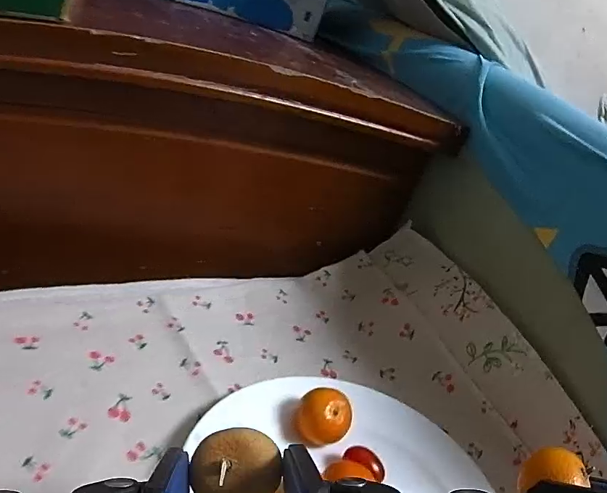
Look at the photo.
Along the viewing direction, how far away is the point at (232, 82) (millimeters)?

323

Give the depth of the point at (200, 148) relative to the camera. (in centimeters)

35.6

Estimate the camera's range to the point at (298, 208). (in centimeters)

42.0

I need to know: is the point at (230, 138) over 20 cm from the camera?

Yes.

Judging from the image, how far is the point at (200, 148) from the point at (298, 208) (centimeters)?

9.8

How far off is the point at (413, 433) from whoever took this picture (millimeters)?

331

